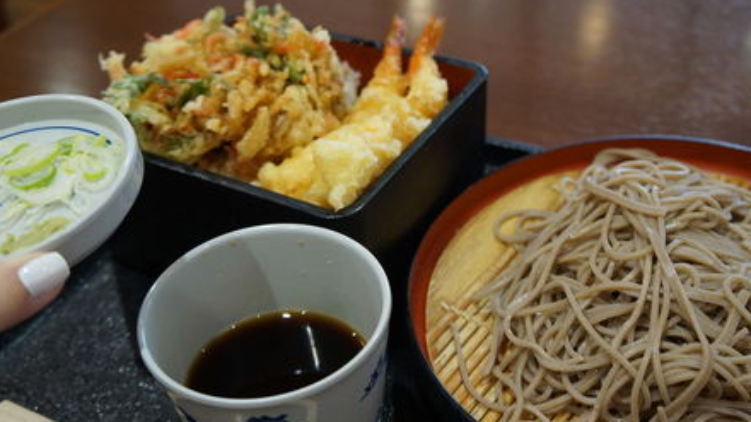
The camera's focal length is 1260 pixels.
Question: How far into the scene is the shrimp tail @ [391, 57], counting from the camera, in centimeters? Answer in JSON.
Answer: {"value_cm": 52.0}

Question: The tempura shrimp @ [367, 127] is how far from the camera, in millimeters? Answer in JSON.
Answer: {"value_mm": 477}

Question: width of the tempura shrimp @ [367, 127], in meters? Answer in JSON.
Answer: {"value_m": 0.024}

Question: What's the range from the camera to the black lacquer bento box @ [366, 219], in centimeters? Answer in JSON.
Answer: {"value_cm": 43.8}

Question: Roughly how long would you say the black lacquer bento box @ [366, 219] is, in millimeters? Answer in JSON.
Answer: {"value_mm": 144}

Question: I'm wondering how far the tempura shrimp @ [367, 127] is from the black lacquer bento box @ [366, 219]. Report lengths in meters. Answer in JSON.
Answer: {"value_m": 0.051}

